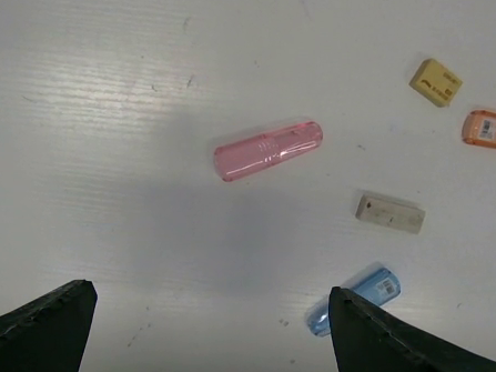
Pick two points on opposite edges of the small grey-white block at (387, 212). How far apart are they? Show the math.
True size ≈ 5.7 cm
Endpoints: (358, 205), (423, 222)
Apparent size = sqrt((423 - 358)^2 + (222 - 205)^2) = 67 px
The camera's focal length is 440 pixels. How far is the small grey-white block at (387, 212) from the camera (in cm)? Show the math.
Distance from the camera = focal length * true size / apparent size = 440 * 5.7 / 67 = 37.4 cm
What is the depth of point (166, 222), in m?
0.345
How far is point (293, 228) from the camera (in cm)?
35.8
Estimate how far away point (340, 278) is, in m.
0.375
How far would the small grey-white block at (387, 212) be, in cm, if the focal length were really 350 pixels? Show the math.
Distance from the camera = focal length * true size / apparent size = 350 * 5.7 / 67 = 29.8 cm
